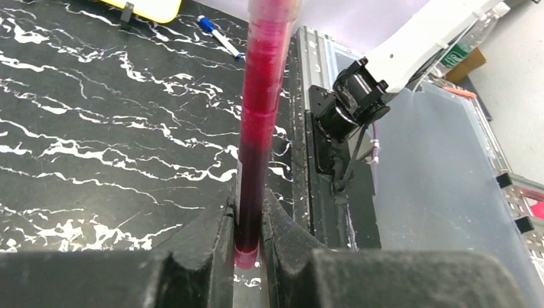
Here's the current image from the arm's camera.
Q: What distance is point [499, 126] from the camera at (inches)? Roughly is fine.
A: roughly 98 in
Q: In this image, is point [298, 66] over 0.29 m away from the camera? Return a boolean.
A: true
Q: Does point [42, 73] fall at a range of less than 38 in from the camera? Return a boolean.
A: true
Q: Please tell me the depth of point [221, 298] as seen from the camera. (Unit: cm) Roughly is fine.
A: roughly 8 cm
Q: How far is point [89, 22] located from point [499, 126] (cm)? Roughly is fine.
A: roughly 279 cm
